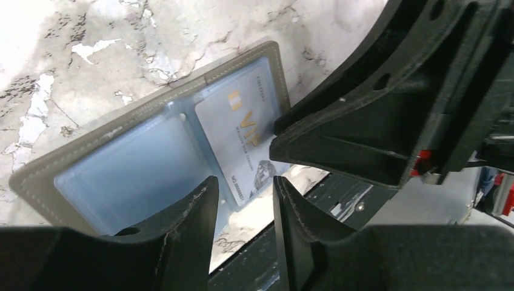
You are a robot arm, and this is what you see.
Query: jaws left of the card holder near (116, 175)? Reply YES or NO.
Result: NO
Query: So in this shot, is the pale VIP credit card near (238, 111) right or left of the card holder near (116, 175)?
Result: right
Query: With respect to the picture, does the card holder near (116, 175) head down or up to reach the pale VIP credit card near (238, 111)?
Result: up
